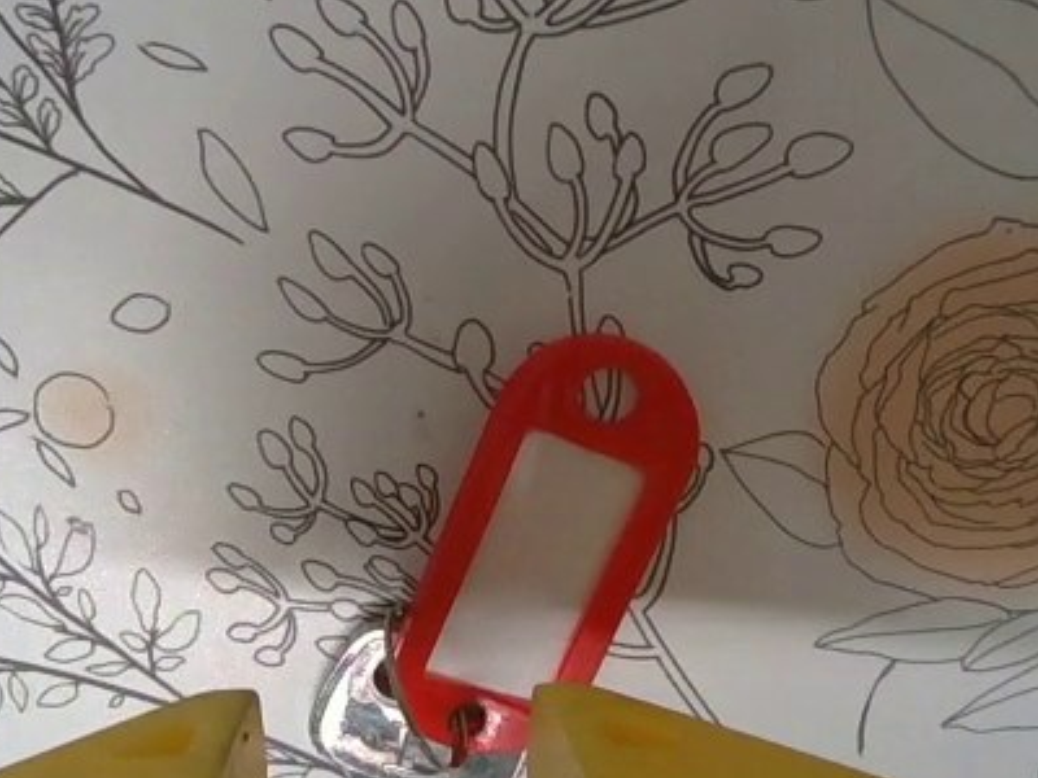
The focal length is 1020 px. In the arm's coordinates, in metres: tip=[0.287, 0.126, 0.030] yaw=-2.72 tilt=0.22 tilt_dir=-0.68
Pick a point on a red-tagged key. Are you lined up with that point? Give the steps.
Red-tagged key: pixel (546, 532)
Where the gripper would land: (411, 625)
Gap right in the picture ≈ 0.014 m
Gap up in the picture ≈ 0.011 m
Picture right, in the arm's axes = (cos(yaw), sin(yaw)) = (cos(-2.72), sin(-2.72)) = (-0.912, -0.409)
Picture up, in the arm's axes = (-sin(yaw), cos(yaw)) = (0.409, -0.912)
Move = gap right × picture right + gap up × picture up = 0.014 × (-0.912, -0.409) + 0.011 × (0.409, -0.912) = (-0.008, -0.016) m
New position = tip + move = (0.287, 0.126) + (-0.008, -0.016) = (0.279, 0.110) m
Length of the move = √((-0.008)² + (-0.016)²) = 0.018 m
Lined up (within 0.02 m)? 0.018 < 0.02, so yes
